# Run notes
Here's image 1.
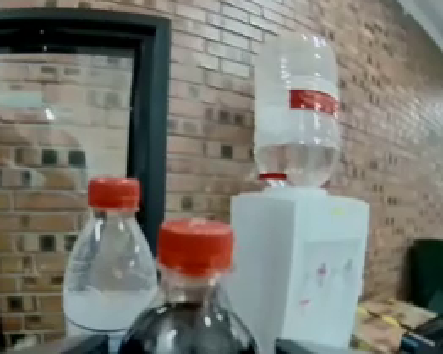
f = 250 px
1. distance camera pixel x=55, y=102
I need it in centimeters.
About 26.1 cm
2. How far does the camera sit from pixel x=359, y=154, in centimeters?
About 122.4 cm
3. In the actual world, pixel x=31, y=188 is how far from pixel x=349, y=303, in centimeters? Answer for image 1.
About 77.0 cm
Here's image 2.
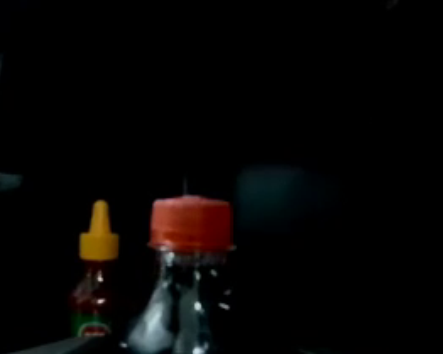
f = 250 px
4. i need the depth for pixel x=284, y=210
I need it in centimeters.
About 32.4 cm
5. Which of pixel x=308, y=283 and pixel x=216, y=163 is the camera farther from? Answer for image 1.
Pixel x=216, y=163
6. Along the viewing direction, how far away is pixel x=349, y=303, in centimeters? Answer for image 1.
About 62.6 cm
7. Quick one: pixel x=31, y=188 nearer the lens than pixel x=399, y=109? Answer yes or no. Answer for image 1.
Yes
